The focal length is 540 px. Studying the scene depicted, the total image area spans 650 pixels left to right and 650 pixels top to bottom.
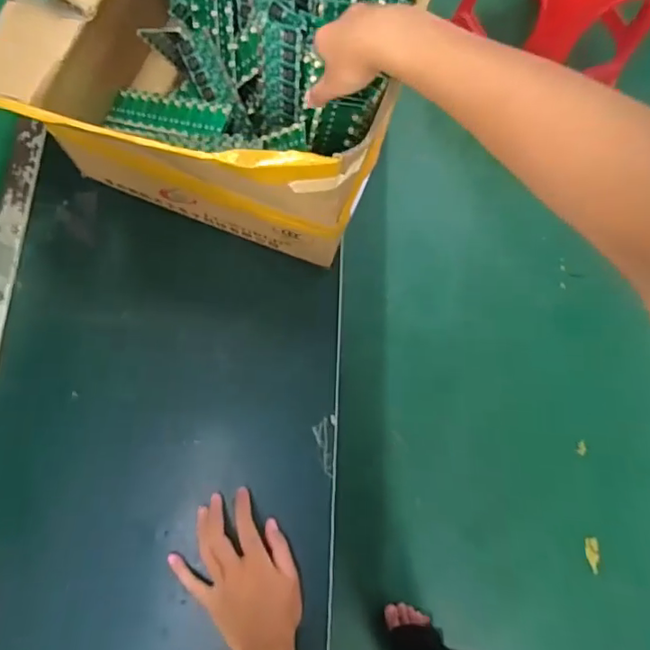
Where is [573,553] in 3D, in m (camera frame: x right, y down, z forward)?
(0.567, 0.514, 1.380)

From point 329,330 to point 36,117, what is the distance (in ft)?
1.267

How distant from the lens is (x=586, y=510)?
1356mm

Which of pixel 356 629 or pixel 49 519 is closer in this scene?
pixel 49 519

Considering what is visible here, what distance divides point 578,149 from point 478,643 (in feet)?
4.754

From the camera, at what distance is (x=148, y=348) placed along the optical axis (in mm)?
640

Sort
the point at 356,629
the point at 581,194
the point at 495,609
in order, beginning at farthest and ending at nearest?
the point at 495,609
the point at 356,629
the point at 581,194

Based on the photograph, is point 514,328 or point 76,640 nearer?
point 76,640

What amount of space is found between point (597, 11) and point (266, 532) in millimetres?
1216

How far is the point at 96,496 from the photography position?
2.014ft

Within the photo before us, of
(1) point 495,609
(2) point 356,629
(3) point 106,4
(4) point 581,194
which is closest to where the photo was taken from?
(4) point 581,194

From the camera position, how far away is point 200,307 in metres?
0.647

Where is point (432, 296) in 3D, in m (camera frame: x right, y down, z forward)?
(0.282, -0.085, 1.472)

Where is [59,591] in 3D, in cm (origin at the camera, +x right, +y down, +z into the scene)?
(-28.1, 27.5, 59.6)

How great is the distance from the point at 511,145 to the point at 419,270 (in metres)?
1.161

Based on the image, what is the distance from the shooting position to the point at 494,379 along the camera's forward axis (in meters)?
1.458

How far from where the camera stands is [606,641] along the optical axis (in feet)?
4.310

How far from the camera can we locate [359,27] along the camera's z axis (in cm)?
35.9

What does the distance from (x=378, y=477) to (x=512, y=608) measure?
443 millimetres

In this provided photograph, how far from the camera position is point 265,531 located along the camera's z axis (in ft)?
2.004

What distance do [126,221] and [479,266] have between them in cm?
99.9

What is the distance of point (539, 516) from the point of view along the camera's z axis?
1.427 metres

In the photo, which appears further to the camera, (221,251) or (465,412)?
(465,412)
